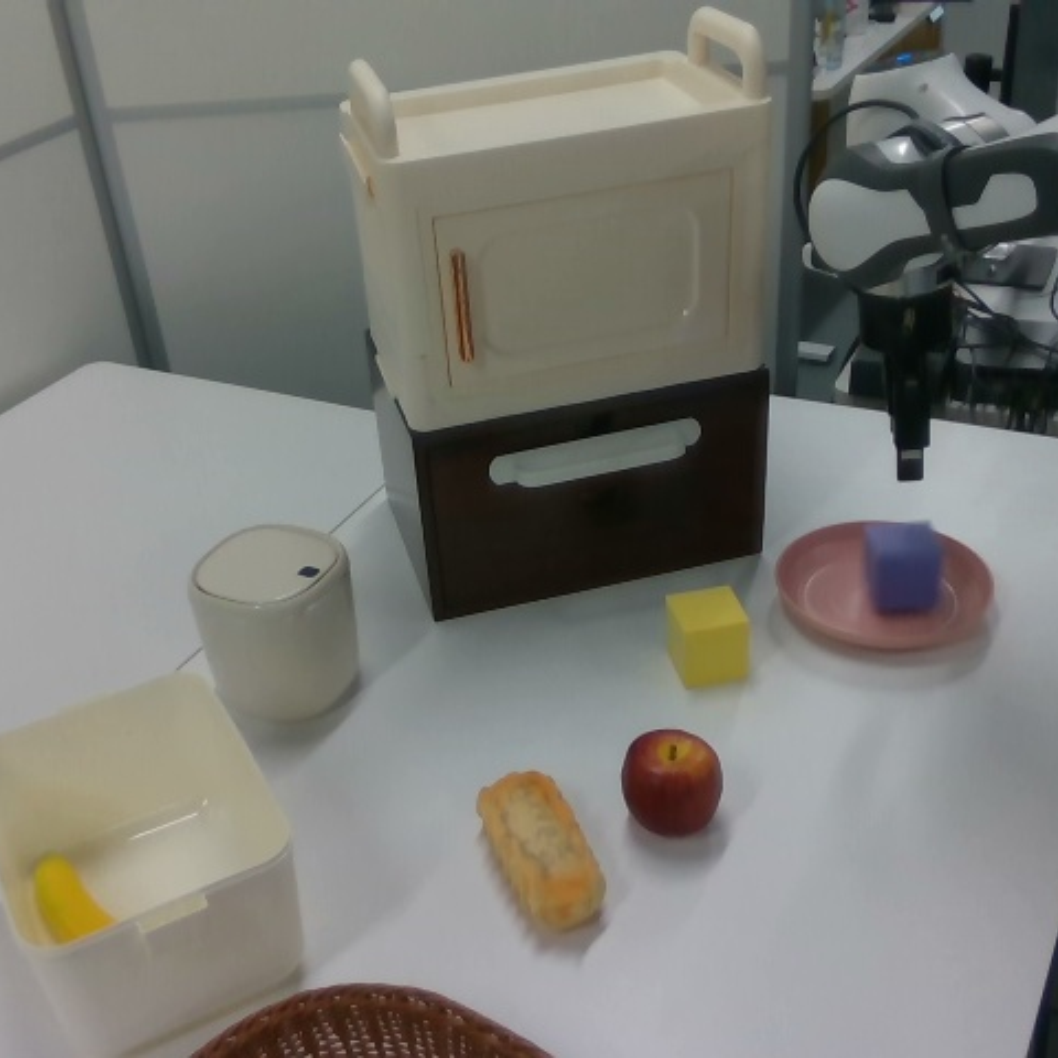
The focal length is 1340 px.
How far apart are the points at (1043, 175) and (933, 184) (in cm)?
8.6
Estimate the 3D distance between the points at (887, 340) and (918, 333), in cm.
2.5
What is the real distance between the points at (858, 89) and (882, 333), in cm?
20.1
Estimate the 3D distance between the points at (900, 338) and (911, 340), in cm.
0.9
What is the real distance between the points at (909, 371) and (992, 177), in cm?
31.2
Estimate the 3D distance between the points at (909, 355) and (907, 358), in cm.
0.3
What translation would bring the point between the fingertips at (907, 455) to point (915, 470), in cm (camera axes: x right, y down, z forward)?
-0.9, 1.6, -5.1
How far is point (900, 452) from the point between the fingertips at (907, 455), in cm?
5.6
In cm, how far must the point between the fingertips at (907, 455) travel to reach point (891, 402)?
8.0
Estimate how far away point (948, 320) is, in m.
1.12
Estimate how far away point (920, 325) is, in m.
1.10
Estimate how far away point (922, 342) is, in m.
1.11
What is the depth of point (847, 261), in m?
0.97
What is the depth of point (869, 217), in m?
0.93
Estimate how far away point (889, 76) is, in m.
1.01
